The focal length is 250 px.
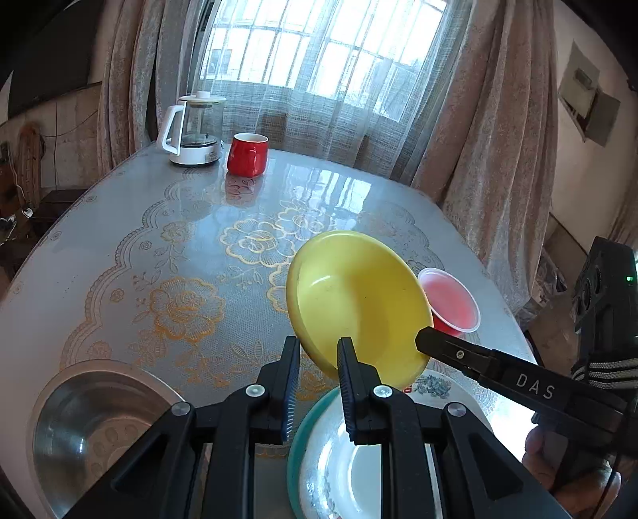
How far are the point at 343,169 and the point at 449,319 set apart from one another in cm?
56.9

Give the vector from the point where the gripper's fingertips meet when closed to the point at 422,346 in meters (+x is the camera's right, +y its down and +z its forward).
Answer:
(0.071, 0.011, 0.020)

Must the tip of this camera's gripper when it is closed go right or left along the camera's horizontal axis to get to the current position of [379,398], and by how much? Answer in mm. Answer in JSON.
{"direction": "right", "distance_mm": 21}

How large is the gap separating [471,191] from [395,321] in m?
0.885

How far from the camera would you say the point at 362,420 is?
6.9 cm

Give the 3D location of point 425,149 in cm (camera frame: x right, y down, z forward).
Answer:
(45.1, -53.8, 84.0)

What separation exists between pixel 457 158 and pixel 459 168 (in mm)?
47

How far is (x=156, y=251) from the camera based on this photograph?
283 millimetres

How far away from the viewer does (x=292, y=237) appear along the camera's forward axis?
15.33 inches

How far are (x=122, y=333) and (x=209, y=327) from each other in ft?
0.334

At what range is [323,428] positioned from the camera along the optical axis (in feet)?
0.512

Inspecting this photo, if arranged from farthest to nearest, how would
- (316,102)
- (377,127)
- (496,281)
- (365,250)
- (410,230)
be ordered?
(496,281) > (377,127) > (316,102) > (410,230) > (365,250)

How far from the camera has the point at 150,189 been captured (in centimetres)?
38.0

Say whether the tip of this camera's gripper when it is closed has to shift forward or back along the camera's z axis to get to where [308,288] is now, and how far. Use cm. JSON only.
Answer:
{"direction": "forward", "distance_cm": 4.1}

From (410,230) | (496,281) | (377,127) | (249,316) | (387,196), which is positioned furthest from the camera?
(496,281)

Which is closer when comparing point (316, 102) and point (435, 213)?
point (435, 213)

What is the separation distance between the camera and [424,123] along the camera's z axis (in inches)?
32.43

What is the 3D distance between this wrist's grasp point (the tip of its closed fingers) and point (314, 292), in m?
0.051

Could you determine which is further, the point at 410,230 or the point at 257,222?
the point at 410,230

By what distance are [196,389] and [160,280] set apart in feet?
0.477

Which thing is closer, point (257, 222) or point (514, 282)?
point (257, 222)

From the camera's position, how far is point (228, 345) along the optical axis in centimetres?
23.1

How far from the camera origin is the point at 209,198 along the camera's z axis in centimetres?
40.6

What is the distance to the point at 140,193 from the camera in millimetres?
363

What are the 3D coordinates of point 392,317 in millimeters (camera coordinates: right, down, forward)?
(62, 32, 191)

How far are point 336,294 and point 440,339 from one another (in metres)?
0.085

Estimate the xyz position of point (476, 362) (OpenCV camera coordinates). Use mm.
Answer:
(82, 43, 101)
